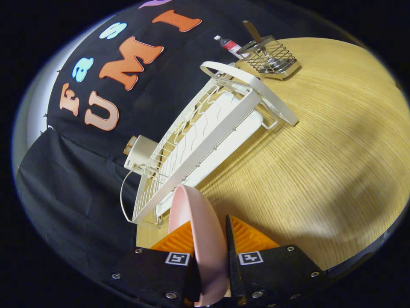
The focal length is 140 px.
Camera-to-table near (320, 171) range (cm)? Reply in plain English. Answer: The distance from the camera to the table near (320, 171) comes out to 9.8 cm.
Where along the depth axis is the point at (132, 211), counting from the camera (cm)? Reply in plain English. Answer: The camera sees the point at (132, 211) at a depth of 85.7 cm.
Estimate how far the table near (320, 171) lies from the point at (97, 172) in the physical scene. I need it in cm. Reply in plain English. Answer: The direct distance between the point at (97, 172) and the table near (320, 171) works out to 120.0 cm.
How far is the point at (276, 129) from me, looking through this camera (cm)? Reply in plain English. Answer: Looking through the camera, the point at (276, 129) is about 17.4 cm away.
